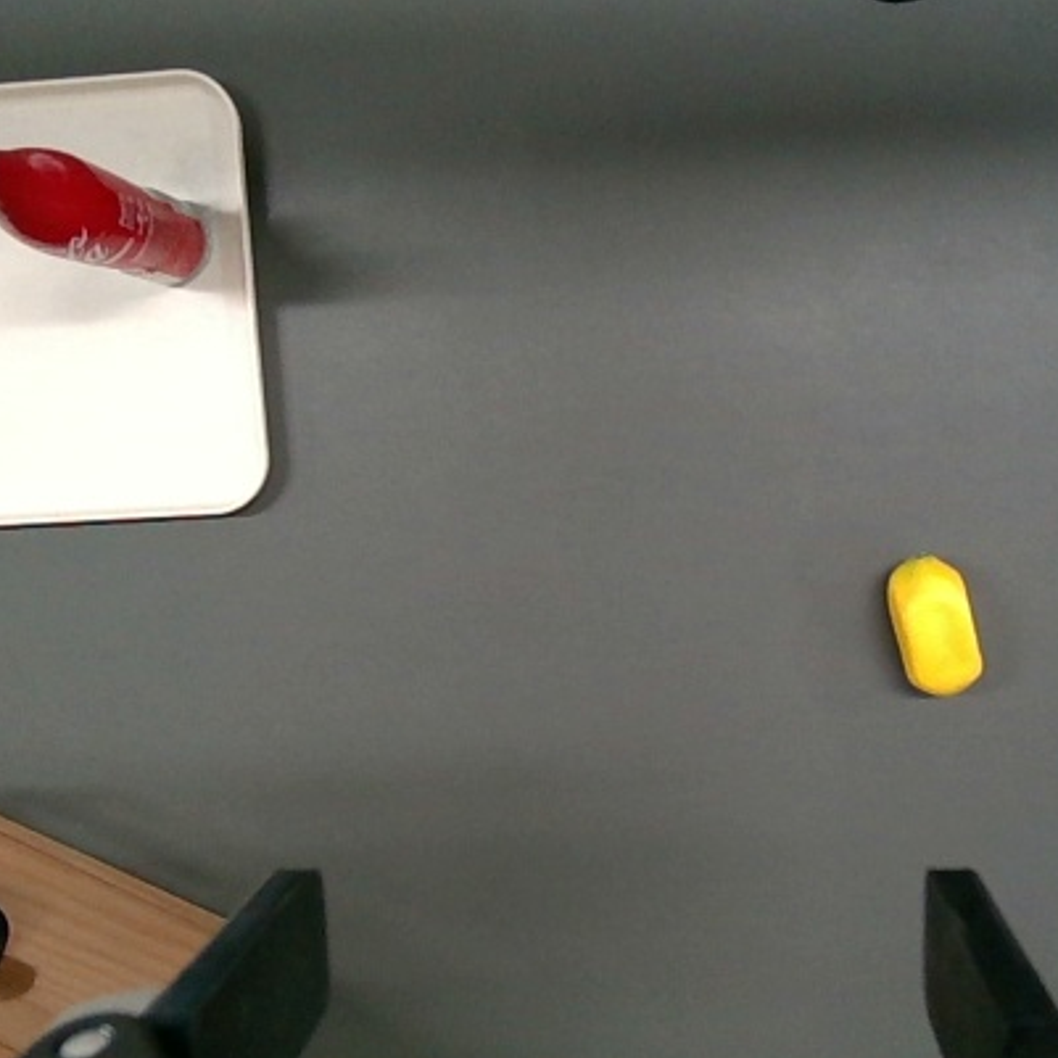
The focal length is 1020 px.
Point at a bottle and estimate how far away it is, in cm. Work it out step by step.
Pixel: (64, 207)
Endpoints: (33, 247), (74, 155)
Apparent span = √((74 − 33)² + (247 − 155)²) = 101 px
Actual span ≈ 5.2 cm
Distance from the camera = focal length × actual span / apparent span = 1020 × 5.2 / 101 = 52.5 cm
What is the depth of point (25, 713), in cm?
64.9
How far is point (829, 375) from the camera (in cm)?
60.6
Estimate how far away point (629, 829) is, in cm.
63.7
